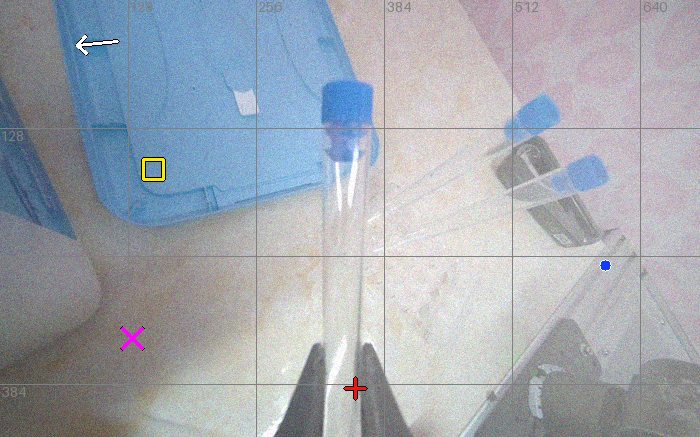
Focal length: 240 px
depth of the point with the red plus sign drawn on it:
0.08 metres
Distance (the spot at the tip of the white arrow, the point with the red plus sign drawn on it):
0.31 metres
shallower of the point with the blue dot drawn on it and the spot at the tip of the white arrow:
the spot at the tip of the white arrow
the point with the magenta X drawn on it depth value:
0.17 metres
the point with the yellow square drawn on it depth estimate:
0.20 metres
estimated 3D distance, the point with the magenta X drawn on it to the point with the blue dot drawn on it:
0.58 metres
